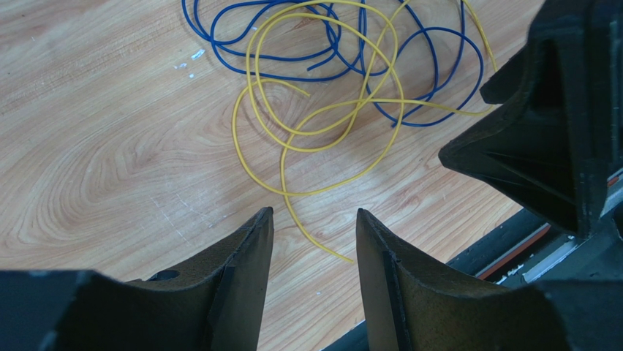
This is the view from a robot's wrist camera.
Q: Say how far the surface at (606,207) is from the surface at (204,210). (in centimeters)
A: 33.0cm
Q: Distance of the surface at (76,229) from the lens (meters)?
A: 0.182m
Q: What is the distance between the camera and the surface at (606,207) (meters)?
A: 0.270m
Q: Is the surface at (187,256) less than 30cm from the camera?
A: yes
